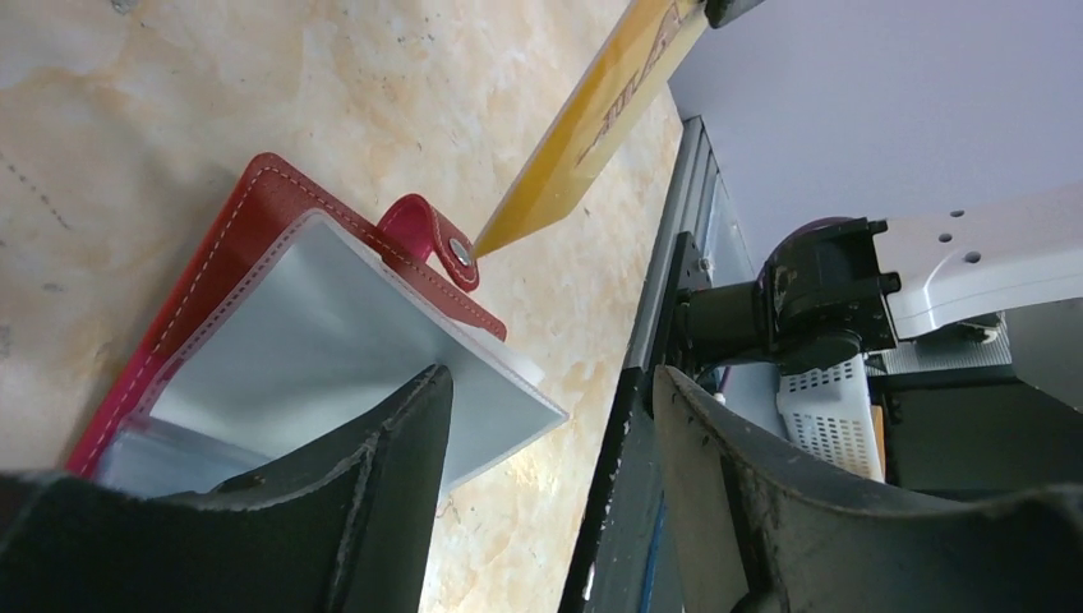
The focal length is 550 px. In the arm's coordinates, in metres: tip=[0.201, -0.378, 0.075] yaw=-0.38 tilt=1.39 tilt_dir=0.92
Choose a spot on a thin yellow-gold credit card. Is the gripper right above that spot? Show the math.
Thin yellow-gold credit card: at (659, 28)
Going straight down, the gripper lands at: (502, 386)
Error right in the picture ~ -0.054 m, ignoring height (the point only appears right of the landing spot because of the viewpoint)
Error up in the picture ~ 0.039 m
Picture right, in the arm's axes = (cos(yaw), sin(yaw)) = (cos(-0.38), sin(-0.38)) = (0.929, -0.371)
Picture up, in the arm's axes = (-sin(yaw), cos(yaw)) = (0.371, 0.929)
Move = error right * picture right + error up * picture up = -0.054 * (0.929, -0.371) + 0.039 * (0.371, 0.929) = (-0.036, 0.056) m
Target = tip + move = (0.201, -0.378) + (-0.036, 0.056) = (0.165, -0.322) m
Length of the move = sqrt((-0.036)**2 + 0.056**2) = 0.067 m
Lined up (within 0.02 m)? 0.067 >= 0.02, so no
